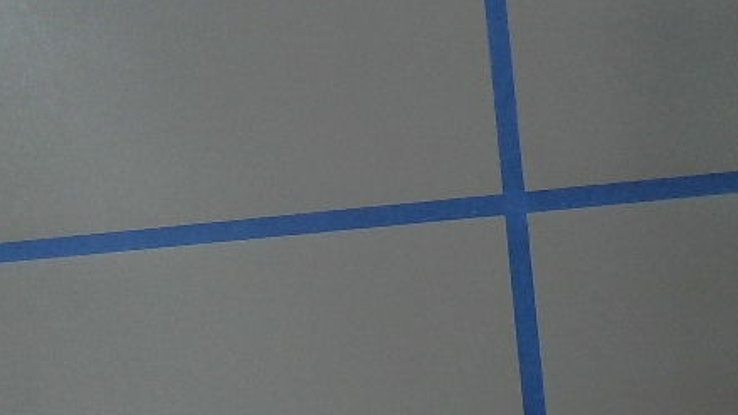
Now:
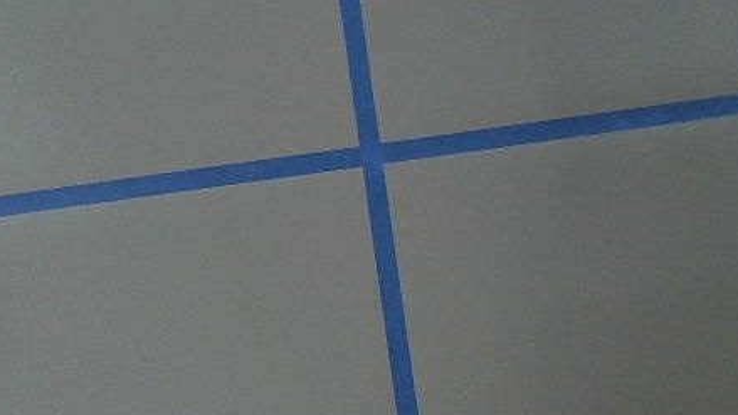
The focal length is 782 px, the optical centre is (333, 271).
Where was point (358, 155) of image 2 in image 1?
[502, 203]
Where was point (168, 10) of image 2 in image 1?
[316, 51]
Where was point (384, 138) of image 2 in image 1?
[528, 187]
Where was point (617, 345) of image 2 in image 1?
out of view
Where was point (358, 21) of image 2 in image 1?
[507, 65]
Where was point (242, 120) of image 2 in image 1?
[385, 163]
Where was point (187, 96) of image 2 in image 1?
[330, 137]
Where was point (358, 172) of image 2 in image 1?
[501, 219]
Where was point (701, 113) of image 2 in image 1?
out of view
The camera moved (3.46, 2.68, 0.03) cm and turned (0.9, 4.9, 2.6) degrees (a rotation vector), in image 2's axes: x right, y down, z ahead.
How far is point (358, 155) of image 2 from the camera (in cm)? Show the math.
In image 1: (502, 203)
Lens distortion: small
Without the rotation = (502, 203) rotated by (-0.9, -4.9, -2.6) degrees = (430, 210)
Parallax in x = 430 - 358 = 72 px
Pixels from centre = 430 - 333 = 97 px
Depth = (focal length * move right - pixels from centre * move ahead) / parallax = (782 * 3.46 - 97 * 0.03) / 72 = (2705.72 - 2.91) / 72 = 2702.81 / 72 = 37.5 cm
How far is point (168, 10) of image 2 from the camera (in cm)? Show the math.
In image 1: (316, 51)
Lens distortion: small
Without the rotation = (316, 51) rotated by (-0.9, -4.9, -2.6) degrees = (239, 65)
Parallax in x = 239 - 168 = 71 px
Pixels from centre = 239 - 333 = -94 px
Depth = (focal length * move right - pixels from centre * move ahead) / parallax = (782 * 3.46 - (-94) * 0.03) / 71 = (2705.72 - (-2.82)) / 71 = 2708.54 / 71 = 38.1 cm
